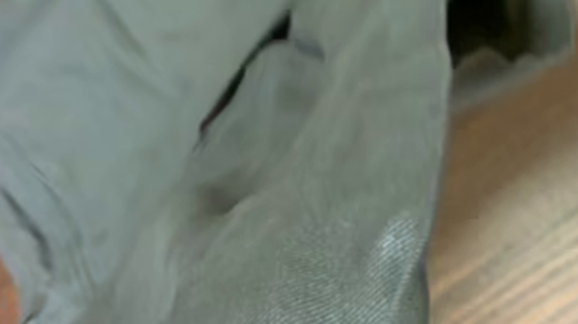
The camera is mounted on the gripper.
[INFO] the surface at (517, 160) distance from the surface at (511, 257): 0.060 m
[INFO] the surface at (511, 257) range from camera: 0.369 m
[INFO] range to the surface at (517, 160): 0.361 m
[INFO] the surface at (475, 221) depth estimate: 0.377 m
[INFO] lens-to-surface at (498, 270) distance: 0.374 m
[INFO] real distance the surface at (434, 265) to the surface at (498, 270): 0.041 m
